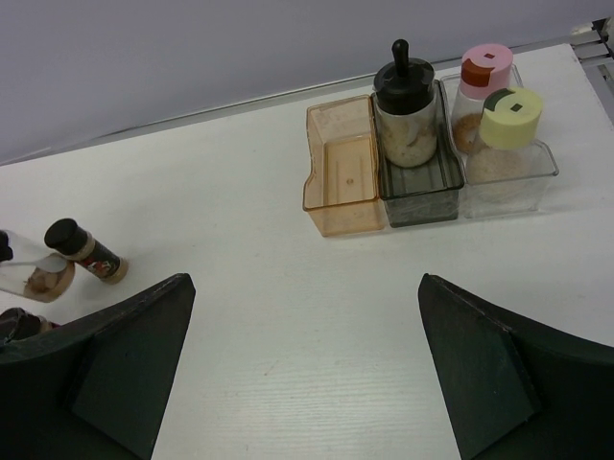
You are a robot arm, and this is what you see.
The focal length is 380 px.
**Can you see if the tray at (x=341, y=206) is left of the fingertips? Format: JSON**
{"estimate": false}

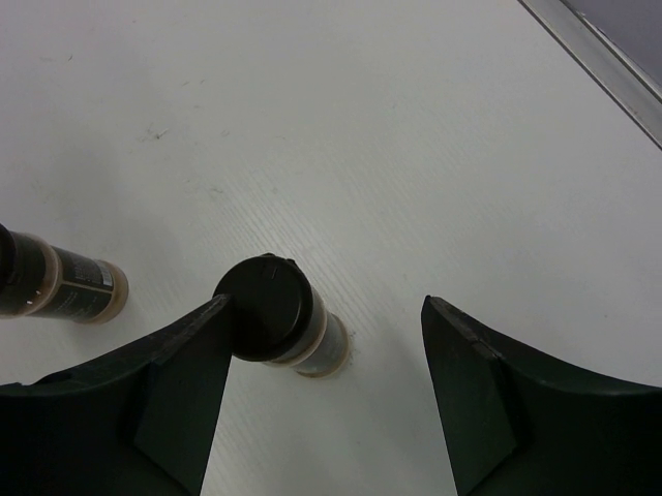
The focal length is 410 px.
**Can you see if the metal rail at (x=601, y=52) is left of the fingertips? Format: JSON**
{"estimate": false}

